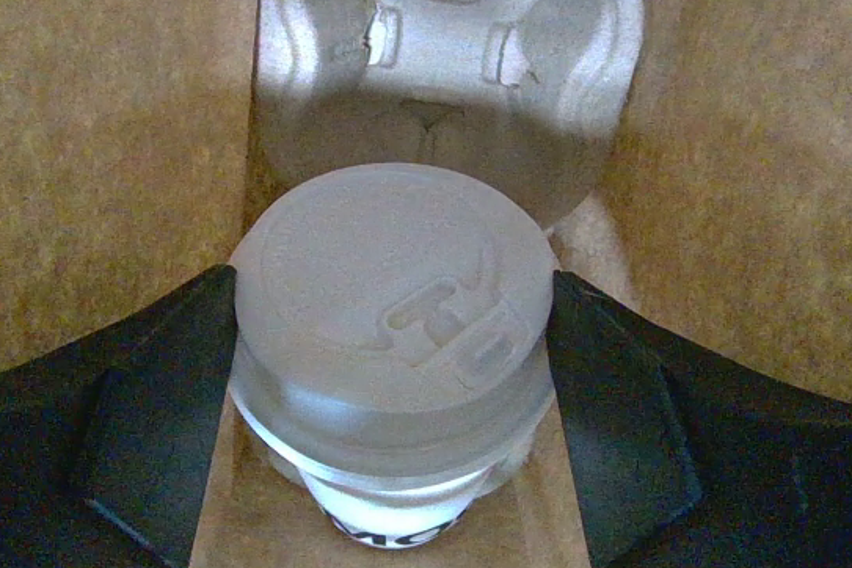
[request] Give me the range from the camera to the white lid at (394, 286).
1) 3 inches 2) 6 inches
[reply] 2
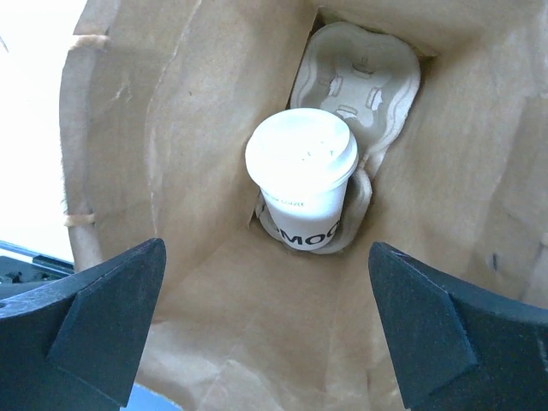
[request] Give me the range from the camera to the white lid at (301, 150).
1) 5 inches 2) 1 inch 3) 10 inches 4) 3 inches
[reply] 3
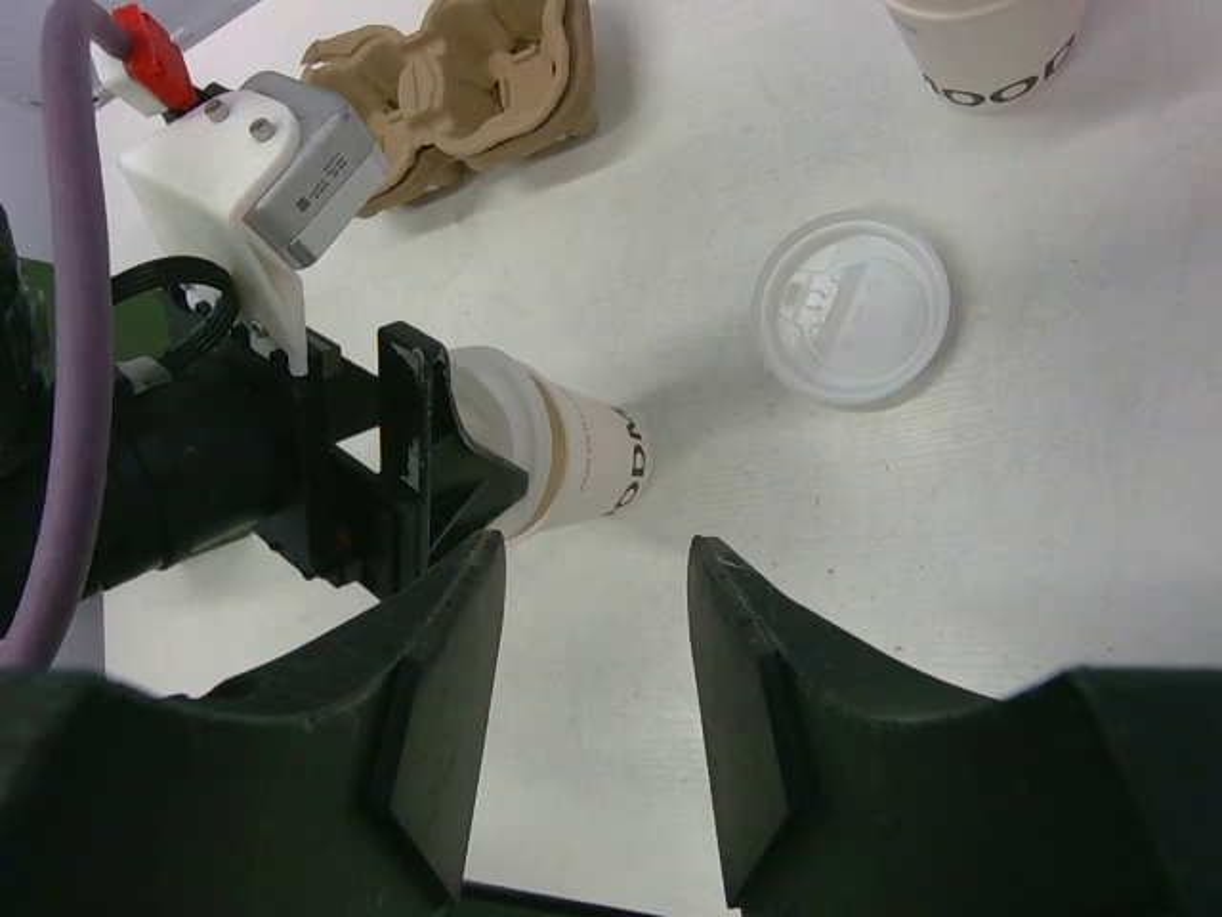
[request] Give me the range from the camera to the white lid at (854, 291).
1) 28 inches 2) 53 inches 3) 14 inches
[reply] 3
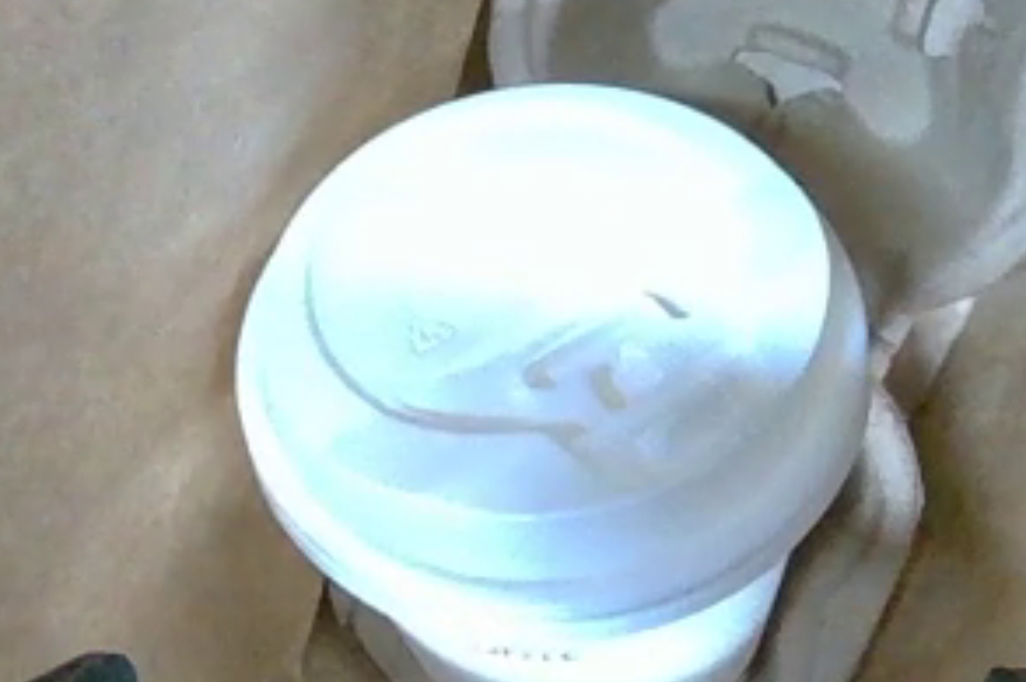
[request] Give me the range from the camera to the white lid.
1) 7 inches 2) 15 inches 3) 3 inches 4) 1 inch
[reply] 1
